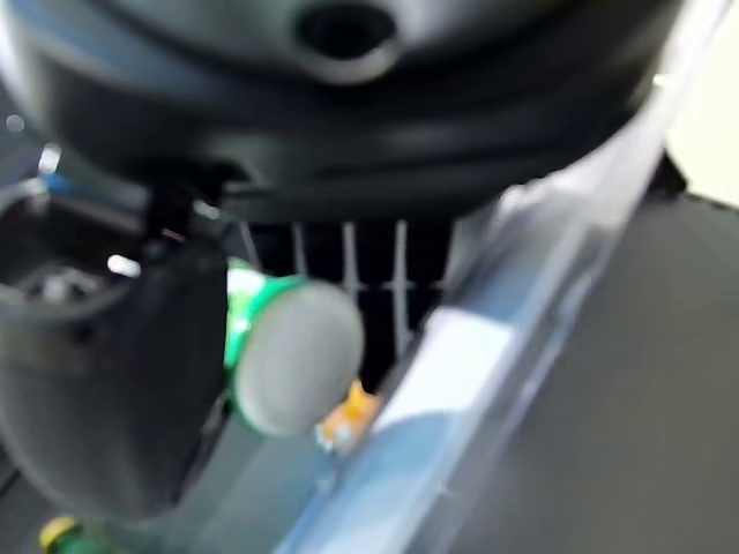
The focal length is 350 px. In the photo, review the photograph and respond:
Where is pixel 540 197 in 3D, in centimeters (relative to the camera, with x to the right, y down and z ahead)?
(3.6, -1.9, 7.3)

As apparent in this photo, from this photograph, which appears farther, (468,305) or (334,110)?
(468,305)

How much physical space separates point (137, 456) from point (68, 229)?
4.0 centimetres

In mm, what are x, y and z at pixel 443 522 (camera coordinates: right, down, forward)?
(13, 42, 62)

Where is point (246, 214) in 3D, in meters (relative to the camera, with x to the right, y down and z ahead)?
(-0.023, -0.014, 0.064)

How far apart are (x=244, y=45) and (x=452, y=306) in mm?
57

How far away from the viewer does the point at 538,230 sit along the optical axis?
7.0 centimetres

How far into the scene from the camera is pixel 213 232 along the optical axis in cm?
6.3

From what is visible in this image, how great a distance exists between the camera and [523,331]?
0.063m

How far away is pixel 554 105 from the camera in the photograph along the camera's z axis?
48mm

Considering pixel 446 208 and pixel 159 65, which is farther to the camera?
pixel 446 208

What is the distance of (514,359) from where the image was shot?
0.207 feet

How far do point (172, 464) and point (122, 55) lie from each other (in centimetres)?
6.8

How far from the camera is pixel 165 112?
1.78 inches

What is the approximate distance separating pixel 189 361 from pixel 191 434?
0.017 metres

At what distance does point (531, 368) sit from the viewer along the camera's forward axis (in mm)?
77

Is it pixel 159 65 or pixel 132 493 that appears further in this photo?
pixel 132 493

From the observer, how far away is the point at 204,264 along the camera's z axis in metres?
0.061

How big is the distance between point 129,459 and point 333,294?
1.94 inches

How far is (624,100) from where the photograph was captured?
5.0 cm
